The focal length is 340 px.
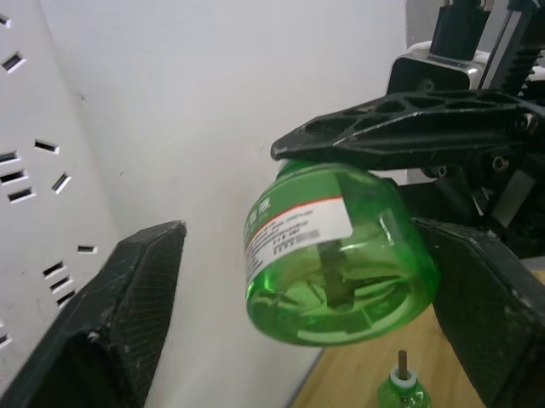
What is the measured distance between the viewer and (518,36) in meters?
0.114

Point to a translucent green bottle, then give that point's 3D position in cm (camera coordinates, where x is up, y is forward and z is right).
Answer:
(336,256), at (-1.2, 7.5, 1.4)

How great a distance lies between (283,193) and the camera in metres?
0.088

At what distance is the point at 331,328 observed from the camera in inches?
3.51

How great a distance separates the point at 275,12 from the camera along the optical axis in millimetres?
293

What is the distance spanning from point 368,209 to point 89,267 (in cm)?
11.8

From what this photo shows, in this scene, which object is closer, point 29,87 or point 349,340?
point 349,340

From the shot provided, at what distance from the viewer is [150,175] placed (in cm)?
19.2

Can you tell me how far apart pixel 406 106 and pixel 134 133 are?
0.467 ft

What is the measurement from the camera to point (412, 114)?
9.4 cm

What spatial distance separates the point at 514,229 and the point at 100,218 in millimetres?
157

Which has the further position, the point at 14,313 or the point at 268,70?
the point at 268,70

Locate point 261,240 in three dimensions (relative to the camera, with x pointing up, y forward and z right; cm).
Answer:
(-0.9, 8.4, -0.3)

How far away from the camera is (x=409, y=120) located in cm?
9.4

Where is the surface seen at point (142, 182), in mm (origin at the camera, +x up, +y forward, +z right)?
(11, 187, -73)

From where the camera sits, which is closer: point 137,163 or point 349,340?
point 349,340

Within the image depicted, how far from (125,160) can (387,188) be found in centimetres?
14.1

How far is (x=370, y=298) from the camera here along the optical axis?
84 mm
